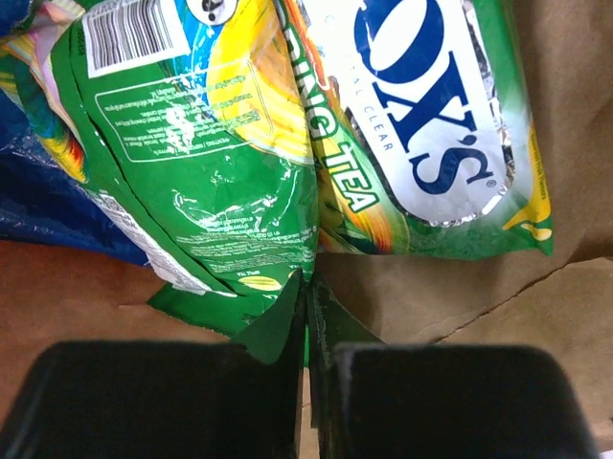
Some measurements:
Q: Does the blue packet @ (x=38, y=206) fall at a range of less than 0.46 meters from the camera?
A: yep
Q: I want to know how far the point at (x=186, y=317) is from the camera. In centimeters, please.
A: 20.0 centimeters
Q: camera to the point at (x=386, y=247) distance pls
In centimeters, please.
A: 12.8 centimeters
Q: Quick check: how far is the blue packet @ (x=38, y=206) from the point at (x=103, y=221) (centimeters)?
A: 3.0 centimeters
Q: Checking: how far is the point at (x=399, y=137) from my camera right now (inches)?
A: 3.9 inches
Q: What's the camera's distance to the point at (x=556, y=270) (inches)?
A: 4.4 inches
